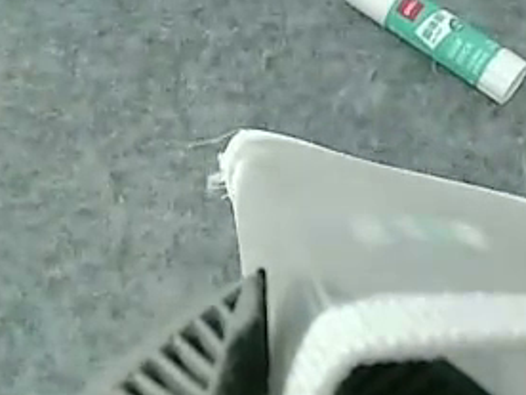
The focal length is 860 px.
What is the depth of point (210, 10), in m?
0.349
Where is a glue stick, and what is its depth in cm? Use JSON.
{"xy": [433, 33], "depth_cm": 32.3}
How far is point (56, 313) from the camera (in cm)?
29.0
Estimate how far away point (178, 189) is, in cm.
31.3
